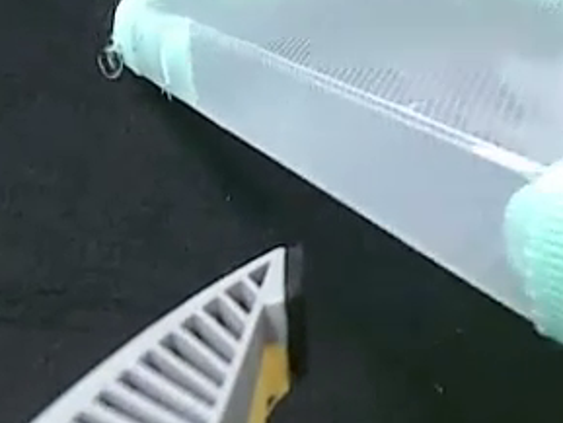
- the point at column 158, row 361 depth from viewpoint: 11cm
- the point at column 164, row 147 depth from viewpoint: 27cm
- the point at column 96, row 137 depth from viewpoint: 27cm
